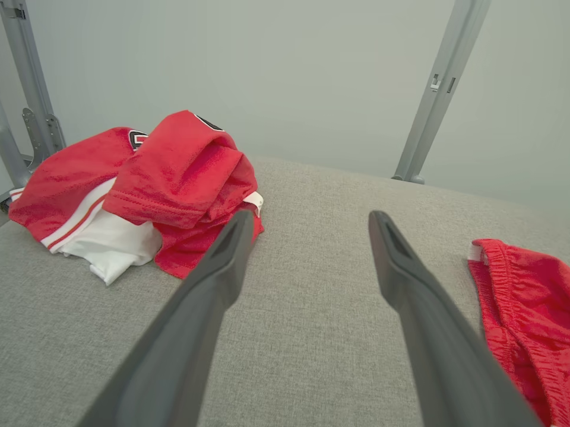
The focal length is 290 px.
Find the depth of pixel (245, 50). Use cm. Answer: 65.5 centimetres from the camera.
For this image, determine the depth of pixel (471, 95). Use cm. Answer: The depth is 64.0 centimetres.
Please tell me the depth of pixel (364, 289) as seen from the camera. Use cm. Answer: The camera is 26.6 centimetres from pixel (364, 289).
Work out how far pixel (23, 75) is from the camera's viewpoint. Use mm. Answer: Somewhere near 757 millimetres.
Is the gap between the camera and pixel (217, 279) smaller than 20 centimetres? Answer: yes
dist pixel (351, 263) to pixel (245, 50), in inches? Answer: Around 22.9 inches, point to point.
